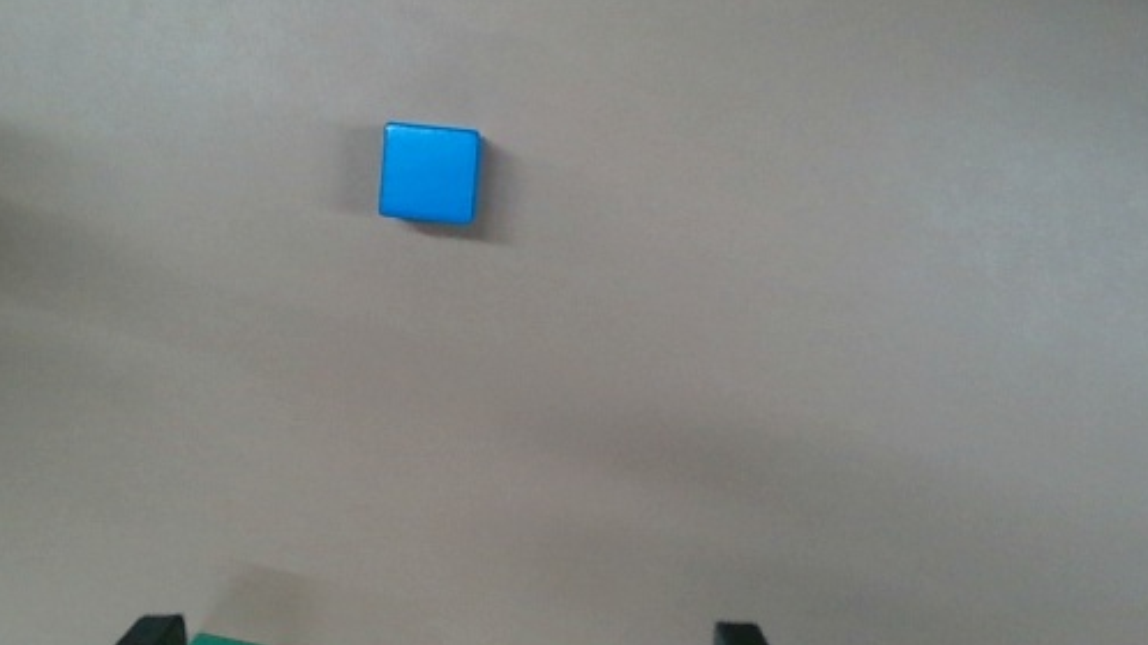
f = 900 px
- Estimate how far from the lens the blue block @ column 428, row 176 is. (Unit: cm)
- I'd say 47.3 cm.
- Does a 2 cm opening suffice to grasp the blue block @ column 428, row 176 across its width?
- no
